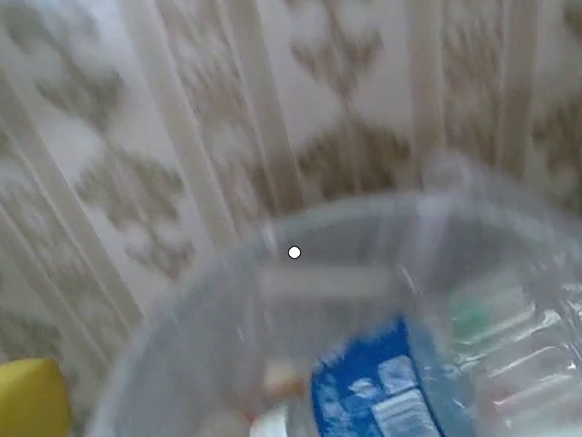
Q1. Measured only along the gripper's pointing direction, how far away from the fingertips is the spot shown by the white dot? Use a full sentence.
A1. The along-axis distance from the fingertips to the spot shown by the white dot works out to 22.1 centimeters.

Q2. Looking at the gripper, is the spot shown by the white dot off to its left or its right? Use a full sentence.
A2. With respect to the fingers, the spot shown by the white dot is located on the left.

